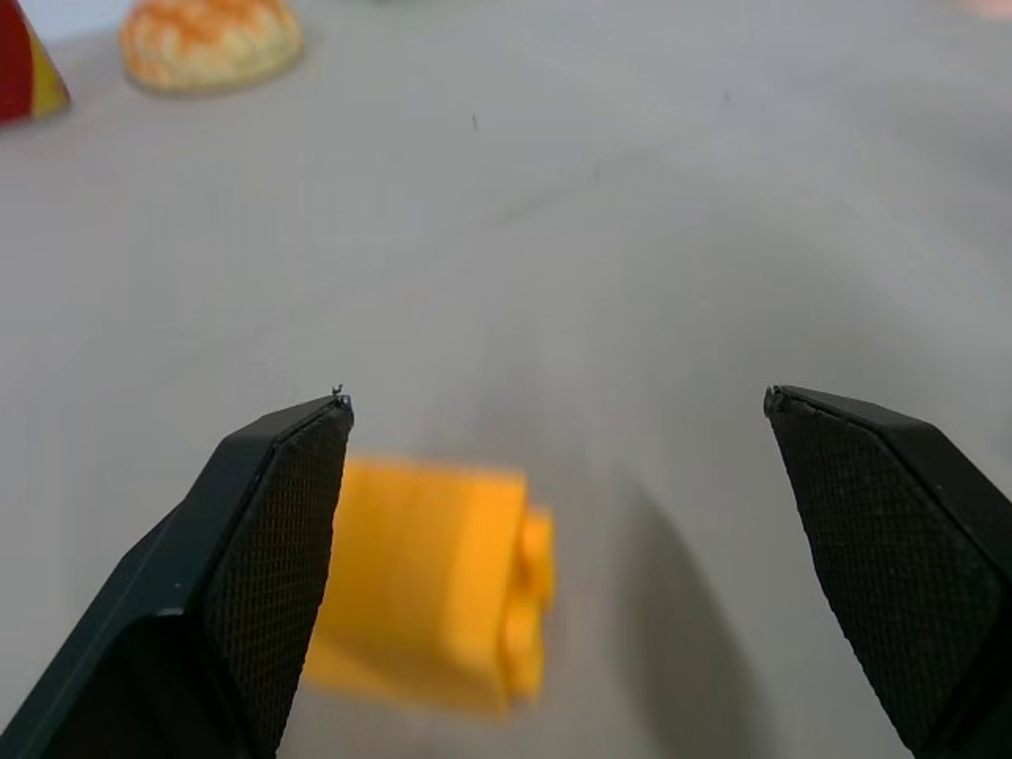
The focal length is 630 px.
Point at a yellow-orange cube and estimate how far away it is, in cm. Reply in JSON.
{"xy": [437, 577], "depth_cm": 10.3}
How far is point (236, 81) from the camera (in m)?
0.345
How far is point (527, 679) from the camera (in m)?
0.115
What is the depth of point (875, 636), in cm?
7.4
